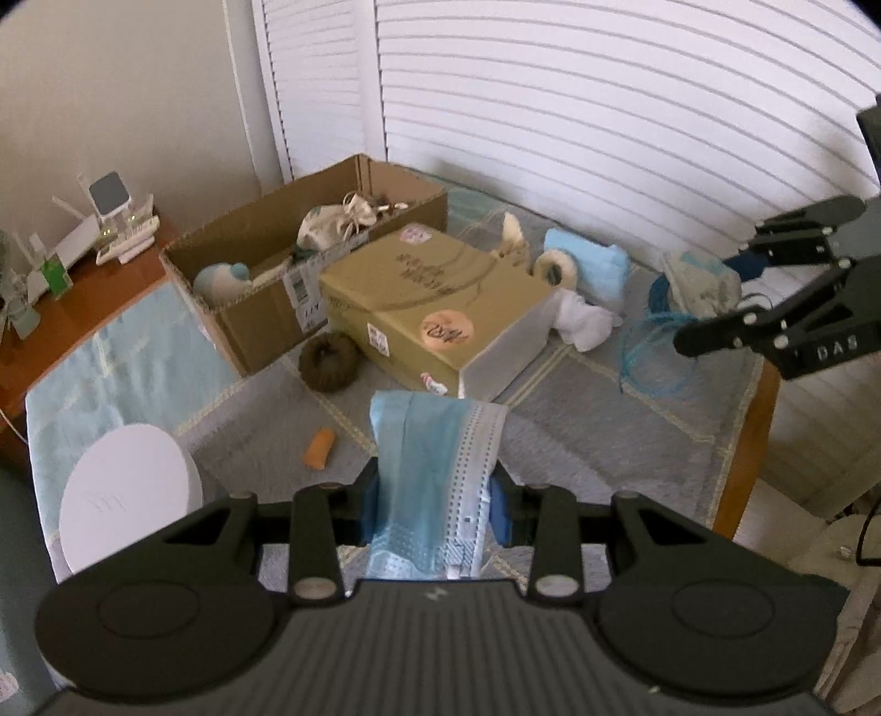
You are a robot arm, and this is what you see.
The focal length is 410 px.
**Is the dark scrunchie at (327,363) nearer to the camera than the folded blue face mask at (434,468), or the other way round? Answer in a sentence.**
It looks like the folded blue face mask is nearer.

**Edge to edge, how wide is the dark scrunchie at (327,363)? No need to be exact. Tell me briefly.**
Close to 5cm.

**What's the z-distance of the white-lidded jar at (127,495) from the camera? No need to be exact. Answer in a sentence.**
The white-lidded jar at (127,495) sits about 15cm away.

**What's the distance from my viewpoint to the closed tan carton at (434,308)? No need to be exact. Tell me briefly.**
Depth: 24cm.

